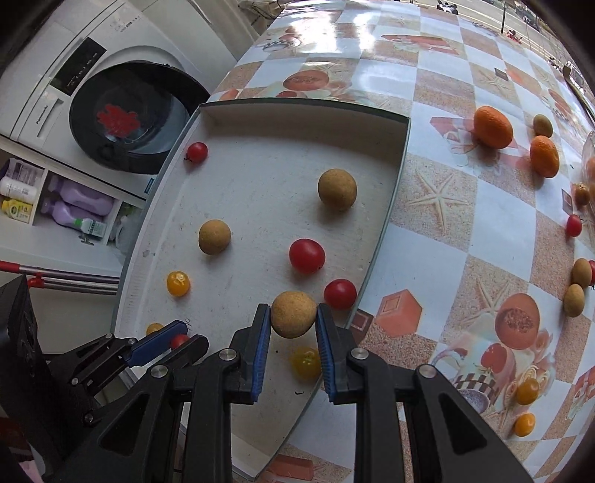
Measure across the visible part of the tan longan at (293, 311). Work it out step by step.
Actual size ≈ 2.5 cm
Endpoints: (293, 291), (293, 338)
Size in the image = 338 - 291 = 47 px
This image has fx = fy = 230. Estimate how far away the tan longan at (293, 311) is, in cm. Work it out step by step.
Distance = focal length * actual size / size in the image = 230 * 2.5 / 47 = 12.2 cm
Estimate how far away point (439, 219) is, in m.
0.135
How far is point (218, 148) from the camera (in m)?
0.212
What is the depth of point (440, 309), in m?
0.125
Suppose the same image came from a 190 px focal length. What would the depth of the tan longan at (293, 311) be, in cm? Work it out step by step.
Distance = focal length * actual size / size in the image = 190 * 2.5 / 47 = 10.1 cm
